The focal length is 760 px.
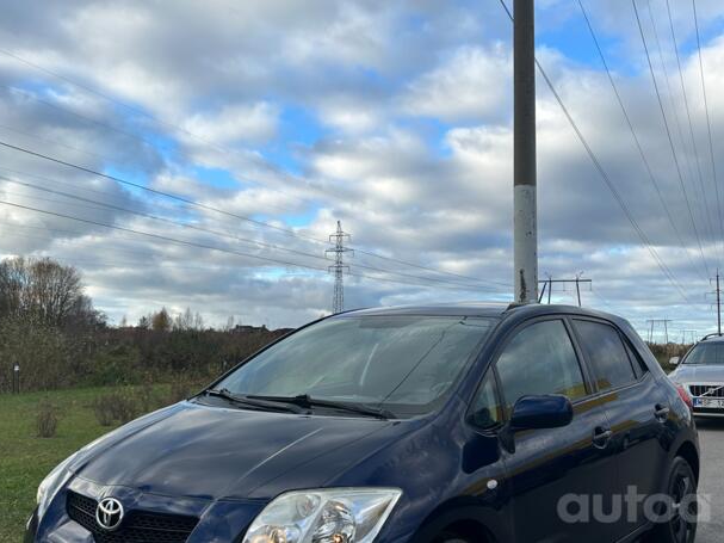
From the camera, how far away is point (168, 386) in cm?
1864

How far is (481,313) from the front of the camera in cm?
425

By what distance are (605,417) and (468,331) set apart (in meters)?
1.03

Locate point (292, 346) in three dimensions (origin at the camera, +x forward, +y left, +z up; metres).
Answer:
(4.62, 0.42, -0.46)

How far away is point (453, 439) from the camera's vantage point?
3.20m

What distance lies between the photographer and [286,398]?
3.84 m

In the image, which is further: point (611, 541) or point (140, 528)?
point (611, 541)

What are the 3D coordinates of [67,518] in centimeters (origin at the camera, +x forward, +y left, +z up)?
(304, 119, -100)

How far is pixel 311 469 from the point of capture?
9.35ft

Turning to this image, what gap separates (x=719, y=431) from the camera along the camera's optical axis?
512 inches

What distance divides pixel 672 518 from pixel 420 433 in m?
2.77

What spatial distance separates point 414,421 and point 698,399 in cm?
1148

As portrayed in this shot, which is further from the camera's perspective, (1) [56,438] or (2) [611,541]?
(1) [56,438]

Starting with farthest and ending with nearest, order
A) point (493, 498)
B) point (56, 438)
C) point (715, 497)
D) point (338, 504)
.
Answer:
point (56, 438), point (715, 497), point (493, 498), point (338, 504)

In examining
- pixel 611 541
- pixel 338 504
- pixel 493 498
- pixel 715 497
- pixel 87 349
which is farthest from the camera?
pixel 87 349

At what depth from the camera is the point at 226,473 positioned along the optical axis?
114 inches

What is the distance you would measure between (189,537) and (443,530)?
0.97m

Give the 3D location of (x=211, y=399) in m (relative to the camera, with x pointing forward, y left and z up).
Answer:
(4.16, 0.83, -0.70)

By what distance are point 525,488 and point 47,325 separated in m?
30.1

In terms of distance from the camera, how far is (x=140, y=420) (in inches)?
152

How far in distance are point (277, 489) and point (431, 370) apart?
121cm

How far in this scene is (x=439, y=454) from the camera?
10.2 ft

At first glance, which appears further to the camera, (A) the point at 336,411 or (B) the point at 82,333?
(B) the point at 82,333
